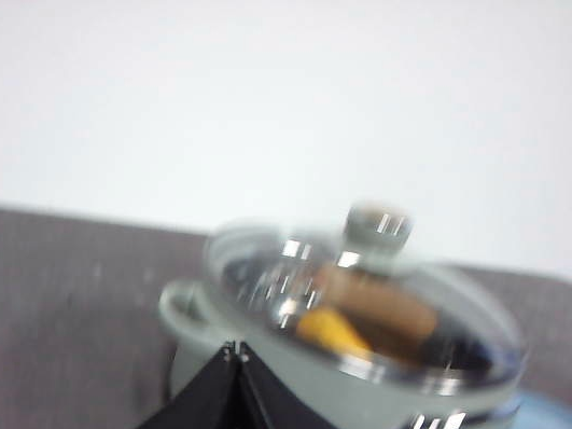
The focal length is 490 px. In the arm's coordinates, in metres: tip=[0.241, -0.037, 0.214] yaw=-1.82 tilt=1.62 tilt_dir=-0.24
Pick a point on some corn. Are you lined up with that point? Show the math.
Corn: at (335, 330)
Spot straight below the gripper: below the picture
Error right in the picture ≈ 0.103 m
Error up in the picture ≈ 0.240 m
Picture right, in the arm's axes = (cos(yaw), sin(yaw)) = (cos(-1.82), sin(-1.82)) = (-0.247, -0.969)
Picture up, in the arm's axes = (-sin(yaw), cos(yaw)) = (0.969, -0.247)
Move = error right × picture right + error up × picture up = 0.103 × (-0.247, -0.969) + 0.240 × (0.969, -0.247) = (0.207, -0.159) m
New position = tip + move = (0.241, -0.037) + (0.207, -0.159) = (0.448, -0.196) m
Distance to move = √(0.207² + (-0.159)²) = 0.261 m
Lined up (within 0.02 m)? 0.261 ≥ 0.02, so no
